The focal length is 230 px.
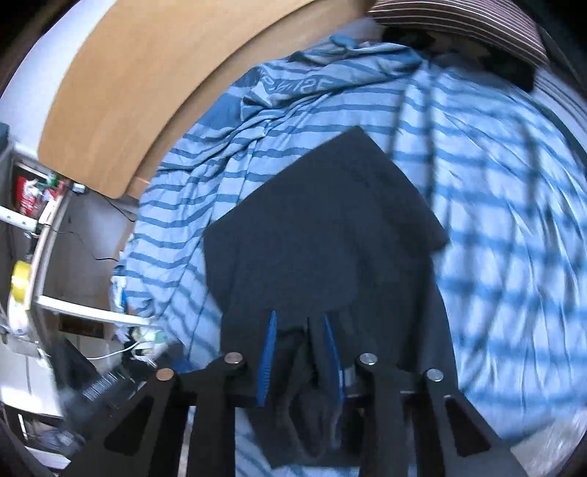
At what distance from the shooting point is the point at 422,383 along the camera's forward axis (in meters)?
0.06

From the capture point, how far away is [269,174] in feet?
0.93

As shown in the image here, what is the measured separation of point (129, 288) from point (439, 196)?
1.656 feet

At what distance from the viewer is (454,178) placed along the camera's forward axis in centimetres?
16.9

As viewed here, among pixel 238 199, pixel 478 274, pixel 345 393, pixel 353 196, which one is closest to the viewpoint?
pixel 345 393

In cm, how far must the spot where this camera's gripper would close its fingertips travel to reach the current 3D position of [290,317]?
7.8

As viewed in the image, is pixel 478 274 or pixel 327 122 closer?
pixel 478 274

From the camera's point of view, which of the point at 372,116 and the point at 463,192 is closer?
the point at 463,192

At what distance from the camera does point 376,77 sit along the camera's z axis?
22.7 cm

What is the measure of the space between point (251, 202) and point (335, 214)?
107 millimetres

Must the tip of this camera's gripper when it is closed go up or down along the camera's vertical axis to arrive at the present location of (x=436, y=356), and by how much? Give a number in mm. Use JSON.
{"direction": "down", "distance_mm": 45}

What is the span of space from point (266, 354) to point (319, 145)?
0.25 metres

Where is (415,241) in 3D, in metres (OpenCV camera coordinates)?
(0.103, -0.010, 0.174)

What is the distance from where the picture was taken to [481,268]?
0.465ft

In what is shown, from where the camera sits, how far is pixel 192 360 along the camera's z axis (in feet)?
0.86

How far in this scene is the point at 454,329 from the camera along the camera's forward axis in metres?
0.14

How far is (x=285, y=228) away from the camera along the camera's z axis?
23.4 cm

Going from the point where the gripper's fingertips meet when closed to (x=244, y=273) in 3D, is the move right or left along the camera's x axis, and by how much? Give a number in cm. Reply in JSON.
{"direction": "left", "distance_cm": 5.6}

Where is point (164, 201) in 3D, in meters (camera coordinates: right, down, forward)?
(-0.249, -0.097, 0.372)

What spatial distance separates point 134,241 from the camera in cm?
36.6

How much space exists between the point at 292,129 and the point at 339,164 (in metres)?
0.11

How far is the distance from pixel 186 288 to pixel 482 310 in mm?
357

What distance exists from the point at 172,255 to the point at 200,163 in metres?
0.17

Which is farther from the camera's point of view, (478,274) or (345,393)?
(478,274)

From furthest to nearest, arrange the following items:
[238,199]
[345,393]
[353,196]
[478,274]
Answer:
[238,199]
[353,196]
[478,274]
[345,393]

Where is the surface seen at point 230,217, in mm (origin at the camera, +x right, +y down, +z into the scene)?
(-80, -44, 274)

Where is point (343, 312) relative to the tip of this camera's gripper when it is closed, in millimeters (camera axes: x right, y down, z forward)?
(41, 15, 59)
